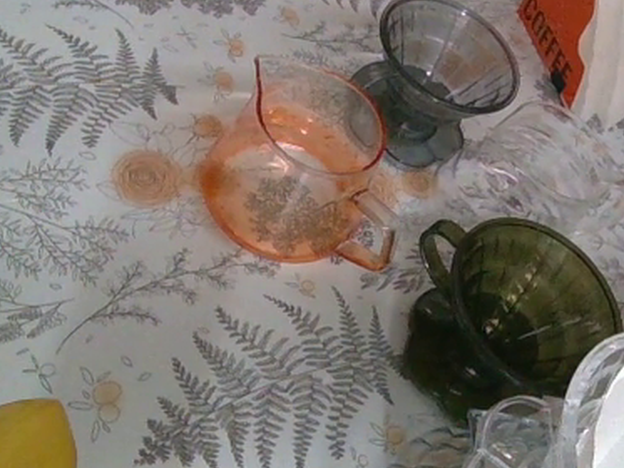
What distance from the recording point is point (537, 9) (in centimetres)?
58.4

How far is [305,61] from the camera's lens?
49.3 centimetres

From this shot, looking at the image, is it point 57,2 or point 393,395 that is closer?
point 393,395

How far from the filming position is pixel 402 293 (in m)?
0.420

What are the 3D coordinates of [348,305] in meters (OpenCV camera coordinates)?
(0.023, 0.043, 0.404)

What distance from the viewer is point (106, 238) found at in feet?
1.242

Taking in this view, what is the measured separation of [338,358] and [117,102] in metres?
0.212

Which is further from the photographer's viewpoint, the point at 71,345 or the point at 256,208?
the point at 256,208

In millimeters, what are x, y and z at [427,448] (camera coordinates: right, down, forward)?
(67, 123, 376)

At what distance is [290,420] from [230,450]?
0.035 m

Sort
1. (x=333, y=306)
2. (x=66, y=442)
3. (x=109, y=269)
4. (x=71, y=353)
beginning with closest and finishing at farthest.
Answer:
(x=66, y=442) < (x=71, y=353) < (x=109, y=269) < (x=333, y=306)

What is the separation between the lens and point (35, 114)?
1.318ft

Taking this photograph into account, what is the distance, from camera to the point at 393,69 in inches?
15.80

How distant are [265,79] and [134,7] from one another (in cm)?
15.7

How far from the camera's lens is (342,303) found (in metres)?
0.404

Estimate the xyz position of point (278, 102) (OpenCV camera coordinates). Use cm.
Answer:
(-2.0, -8.0, 39.6)

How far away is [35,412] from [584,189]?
0.508 m

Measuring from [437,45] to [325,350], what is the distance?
0.235 metres

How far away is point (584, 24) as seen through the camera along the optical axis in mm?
517

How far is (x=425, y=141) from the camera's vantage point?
48.2 cm

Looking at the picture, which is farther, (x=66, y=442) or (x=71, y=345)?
(x=71, y=345)

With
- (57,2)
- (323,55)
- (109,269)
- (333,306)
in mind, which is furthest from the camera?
(323,55)

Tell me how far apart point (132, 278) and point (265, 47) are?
210mm
